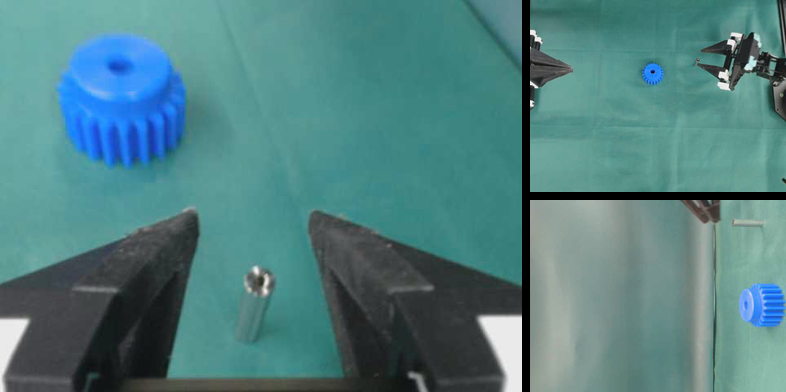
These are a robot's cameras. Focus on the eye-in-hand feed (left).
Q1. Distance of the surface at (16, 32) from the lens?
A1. 34.9 cm

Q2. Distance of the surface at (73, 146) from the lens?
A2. 29.4 cm

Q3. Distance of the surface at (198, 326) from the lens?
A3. 23.9 cm

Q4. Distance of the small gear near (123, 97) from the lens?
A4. 25.6 cm

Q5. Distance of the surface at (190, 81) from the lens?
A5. 33.6 cm

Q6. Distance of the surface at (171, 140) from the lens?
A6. 29.0 cm

